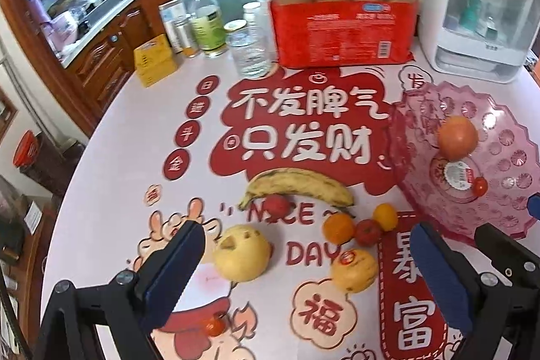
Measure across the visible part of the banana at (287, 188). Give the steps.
Actual size ≈ 13.4 cm
Endpoints: (246, 189), (345, 187)
Size in pixels = √((345 - 246)² + (189 - 187)²) = 99 px
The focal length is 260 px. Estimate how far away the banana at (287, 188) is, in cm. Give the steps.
Depth = focal length · actual size / size in pixels = 260 · 13.4 / 99 = 35.2 cm
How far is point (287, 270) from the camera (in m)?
0.303
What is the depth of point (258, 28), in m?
0.521
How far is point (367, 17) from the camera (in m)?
0.417
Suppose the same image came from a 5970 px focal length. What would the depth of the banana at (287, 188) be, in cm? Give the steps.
Depth = focal length · actual size / size in pixels = 5970 · 13.4 / 99 = 808.1 cm
